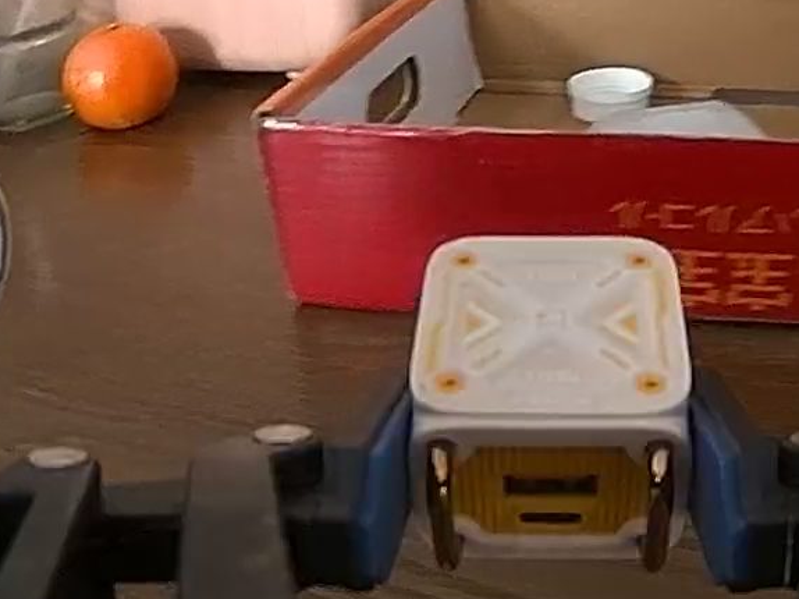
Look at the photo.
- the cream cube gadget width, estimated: 3 cm
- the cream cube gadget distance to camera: 13 cm
